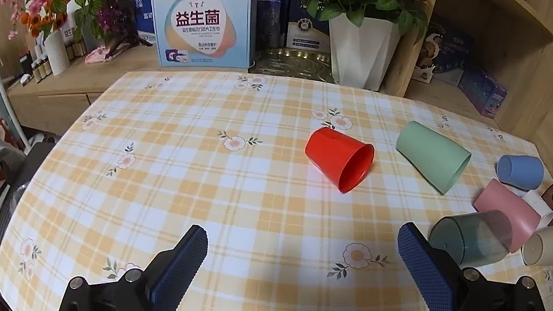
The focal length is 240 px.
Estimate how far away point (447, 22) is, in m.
0.611
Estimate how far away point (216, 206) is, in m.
0.252
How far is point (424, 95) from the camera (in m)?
0.587
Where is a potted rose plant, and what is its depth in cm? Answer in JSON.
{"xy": [365, 32], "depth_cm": 39.9}
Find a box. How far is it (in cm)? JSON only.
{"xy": [205, 20], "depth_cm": 46.9}
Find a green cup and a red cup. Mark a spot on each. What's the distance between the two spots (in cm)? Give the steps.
Green cup: at (440, 159), depth: about 27.8 cm
Red cup: at (344, 159), depth: about 25.1 cm
Gap in the image plane: about 14.0 cm
Depth gap = 27.8 - 25.1 = 2.7 cm
Straight-line distance = sqrt(gap in the image plane^2 + depth gap^2) = sqrt(14.0^2 + 2.7^2) = 14.3 cm
